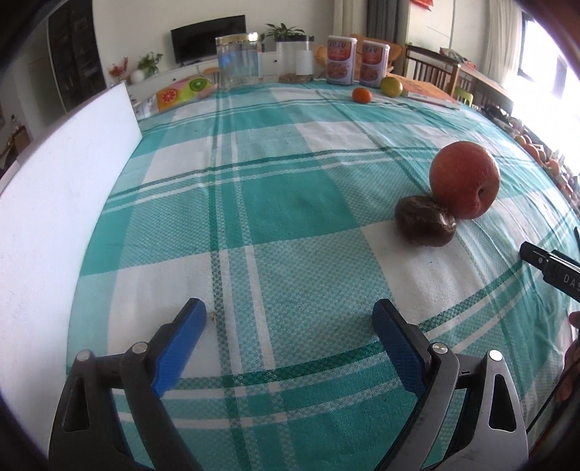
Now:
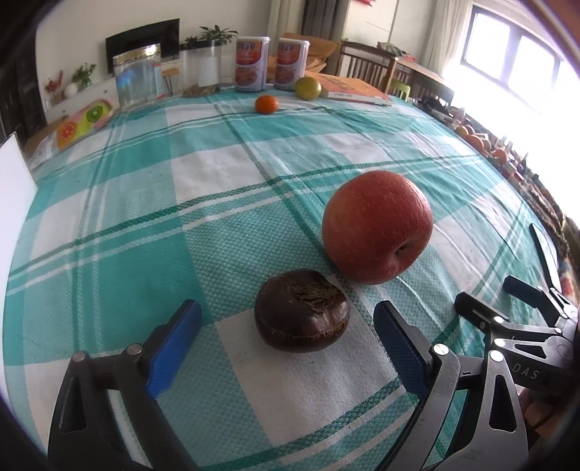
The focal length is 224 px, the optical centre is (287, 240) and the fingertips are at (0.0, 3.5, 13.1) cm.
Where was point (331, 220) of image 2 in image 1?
[439, 166]
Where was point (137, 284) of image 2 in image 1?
[287, 198]
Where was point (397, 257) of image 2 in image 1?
[479, 197]
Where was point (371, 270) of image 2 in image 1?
[466, 198]
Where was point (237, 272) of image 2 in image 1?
[373, 197]
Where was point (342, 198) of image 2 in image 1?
[444, 153]
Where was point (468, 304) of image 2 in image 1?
[530, 248]
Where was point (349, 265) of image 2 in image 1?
[453, 194]
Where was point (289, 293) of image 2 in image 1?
[420, 203]
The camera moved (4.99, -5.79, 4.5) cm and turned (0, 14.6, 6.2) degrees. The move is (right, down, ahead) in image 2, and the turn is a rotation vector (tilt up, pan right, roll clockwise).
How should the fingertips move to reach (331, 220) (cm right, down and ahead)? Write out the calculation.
In image 1: (439, 166)
Lens distortion: too large to triangulate
Estimated depth: about 11.8 cm
Right of the camera = (x - centre x) * depth / focal length = (331 - 287) * 11.8 / 224 = 2.3 cm
Down from the camera = (y - centre y) * depth / focal length = (220 - 240) * 11.8 / 224 = -1.1 cm
From the fingertips = (right, down, depth) - fingertips = (2.3, -1.1, 11.8) - (0.0, 3.5, 13.1) = (2.3, -4.6, -1.3) cm
Between the fingers? no
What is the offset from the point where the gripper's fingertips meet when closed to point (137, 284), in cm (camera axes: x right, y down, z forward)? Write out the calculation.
In image 1: (287, 198)
Lens distortion: too large to triangulate
Estimated depth: about 11.7 cm
Right of the camera: about -9.5 cm
Down from the camera: about 2.8 cm
From the fingertips = (right, down, depth) - fingertips = (-9.5, 2.8, 11.7) - (0.0, 3.5, 13.1) = (-9.5, -0.7, -1.4) cm
Between the fingers? no
